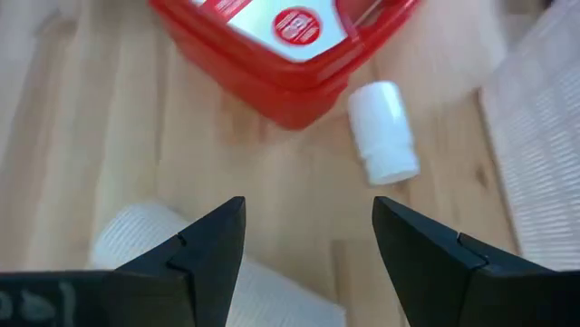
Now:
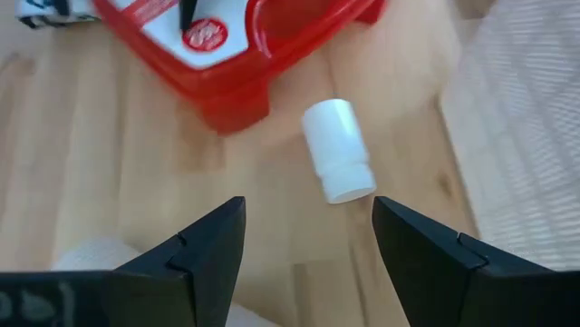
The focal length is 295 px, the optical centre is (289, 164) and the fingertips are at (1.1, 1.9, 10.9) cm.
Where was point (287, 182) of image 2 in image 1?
[328, 161]
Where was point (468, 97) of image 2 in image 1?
[516, 92]
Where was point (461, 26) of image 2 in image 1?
[506, 24]
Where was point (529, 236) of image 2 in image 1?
[575, 227]
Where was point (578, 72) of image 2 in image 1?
out of view
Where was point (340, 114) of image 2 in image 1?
[387, 98]
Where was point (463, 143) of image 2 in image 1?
[503, 137]
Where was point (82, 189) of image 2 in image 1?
[123, 152]
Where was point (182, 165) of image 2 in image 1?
[224, 138]
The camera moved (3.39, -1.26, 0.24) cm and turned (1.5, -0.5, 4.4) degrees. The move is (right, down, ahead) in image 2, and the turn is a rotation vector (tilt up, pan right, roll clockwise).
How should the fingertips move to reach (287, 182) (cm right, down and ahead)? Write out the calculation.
In image 1: (328, 161)
Lens distortion: small
With the camera's turn undone = (328, 161) rotated by (-1.5, 0.5, -4.4) degrees = (331, 166)
Shift in x = 331 - 287 = 44 px
Pixels from centre = 331 - 289 = 42 px
Depth = (focal length * move right - pixels from centre * move ahead) / shift = (295 * 3.39 - 42 * 0.24) / 44 = (1000.05 - 10.08) / 44 = 989.97 / 44 = 22.5 cm
Right of the camera = (x - centre x) * depth / focal length = (287 - 289) * 22.5 / 295 = -0.2 cm
Down from the camera = (y - centre y) * depth / focal length = (182 - 164) * 22.5 / 295 = 1.4 cm
From the fingertips = (right, down, depth) - fingertips = (-0.2, 1.4, 22.5) - (1.1, 1.9, 10.9) = (-1.3, -0.5, 11.6) cm
Between the fingers? no
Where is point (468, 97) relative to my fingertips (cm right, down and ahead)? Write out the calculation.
In image 1: (516, 92)
Lens distortion: small
With the camera's turn undone = (516, 92) rotated by (-1.5, 0.5, -4.4) degrees = (513, 82)
Shift in x = 513 - 468 = 45 px
Pixels from centre = 513 - 289 = 224 px
Depth = (focal length * move right - pixels from centre * move ahead) / shift = (295 * 3.39 - 224 * 0.24) / 45 = (1000.05 - 53.76) / 45 = 946.29 / 45 = 21.0 cm
Right of the camera ~ 13.0 cm
Down from the camera ~ -4.8 cm
From the fingertips = (right, down, depth) - fingertips = (13.0, -4.8, 21.0) - (1.1, 1.9, 10.9) = (11.9, -6.7, 10.1) cm
Between the fingers? no
